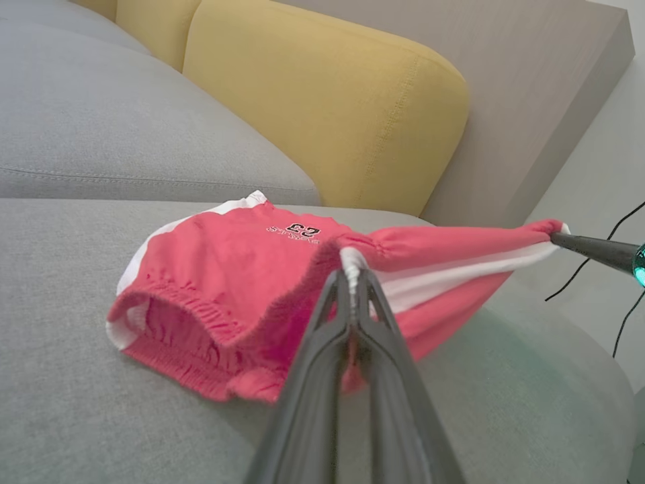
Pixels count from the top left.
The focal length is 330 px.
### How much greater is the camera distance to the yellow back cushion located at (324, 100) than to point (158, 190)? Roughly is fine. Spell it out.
Two hundred seventy-one millimetres

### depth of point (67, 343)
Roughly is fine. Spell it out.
One hundred eighty-four millimetres

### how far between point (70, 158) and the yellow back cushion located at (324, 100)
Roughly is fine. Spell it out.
Five hundred fourteen millimetres

